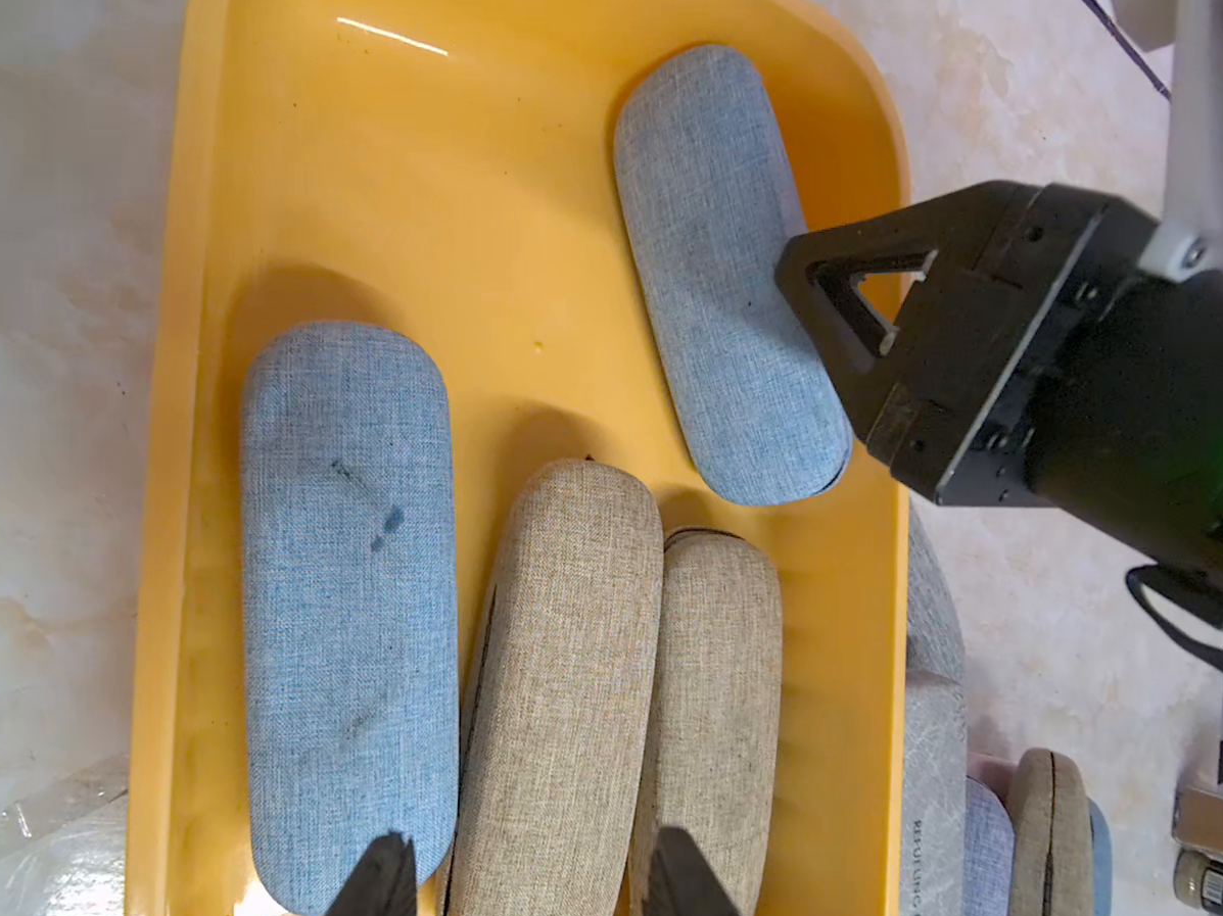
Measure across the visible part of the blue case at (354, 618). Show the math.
Physical size ≈ 5.7 cm
Endpoints: (244, 620), (456, 617)
Size in the image = √((456 − 244)² + (620 − 617)²) = 212 px
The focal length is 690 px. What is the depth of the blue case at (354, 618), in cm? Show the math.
Distance from the camera = focal length × physical size ÷ size in the image = 690 × 5.7 ÷ 212 = 18.6 cm
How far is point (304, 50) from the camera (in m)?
0.217
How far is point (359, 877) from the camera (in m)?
0.083
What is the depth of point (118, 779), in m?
0.193
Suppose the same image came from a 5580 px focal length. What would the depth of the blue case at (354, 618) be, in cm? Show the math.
Distance from the camera = focal length × physical size ÷ size in the image = 5580 × 5.7 ÷ 212 = 150.0 cm
